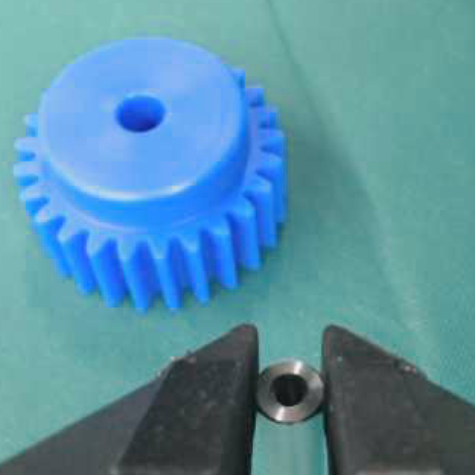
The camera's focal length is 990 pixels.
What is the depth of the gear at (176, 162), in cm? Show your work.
Physical span ≈ 7.7 cm
Endpoints: (36, 228), (275, 117)
Span in pixels = √((275 - 36)² + (228 - 117)²) = 264 px
Distance = focal length × physical span / span in pixels = 990 × 7.7 / 264 = 28.9 cm
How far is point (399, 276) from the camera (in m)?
0.301
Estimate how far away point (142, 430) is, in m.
0.106
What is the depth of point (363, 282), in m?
0.300
